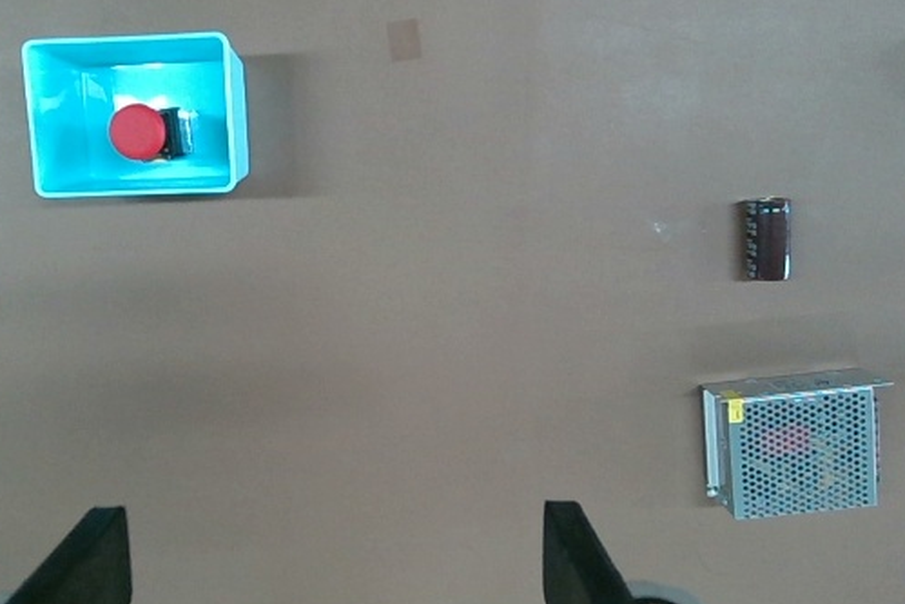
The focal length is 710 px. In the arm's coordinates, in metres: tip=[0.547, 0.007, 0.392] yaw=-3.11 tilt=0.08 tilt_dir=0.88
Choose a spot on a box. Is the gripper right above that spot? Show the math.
Box: at (55, 167)
Where the gripper would land: (398, 258)
Offset right in the image ~ -0.248 m
Offset up in the image ~ 0.079 m
Image right, in the arm's axes = (cos(yaw), sin(yaw)) = (cos(-3.11), sin(-3.11)) = (-1.000, -0.032)
Image up, in the arm's axes = (-sin(yaw), cos(yaw)) = (0.032, -1.000)
Move = offset right * image right + offset up * image up = -0.248 * (-1.000, -0.032) + 0.079 * (0.032, -1.000) = (0.251, -0.071) m
New position = tip + move = (0.547, 0.007) + (0.251, -0.071) = (0.798, -0.064) m
Distance to move = sqrt(0.251**2 + (-0.071)**2) = 0.261 m
Lined up (within 0.02 m)? 0.261 >= 0.02, so no
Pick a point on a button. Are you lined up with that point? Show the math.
Button: at (136, 133)
Where the gripper would land: (398, 258)
Offset right in the image ~ -0.173 m
Offset up in the image ~ 0.101 m
Image right, in the arm's axes = (cos(yaw), sin(yaw)) = (cos(-3.11), sin(-3.11)) = (-1.000, -0.032)
Image up, in the arm's axes = (-sin(yaw), cos(yaw)) = (0.032, -1.000)
Move = offset right * image right + offset up * image up = -0.173 * (-1.000, -0.032) + 0.101 * (0.032, -1.000) = (0.176, -0.095) m
New position = tip + move = (0.547, 0.007) + (0.176, -0.095) = (0.723, -0.088) m
Distance to move = sqrt(0.176**2 + (-0.095)**2) = 0.200 m
Lined up (within 0.02 m)? 0.200 >= 0.02, so no
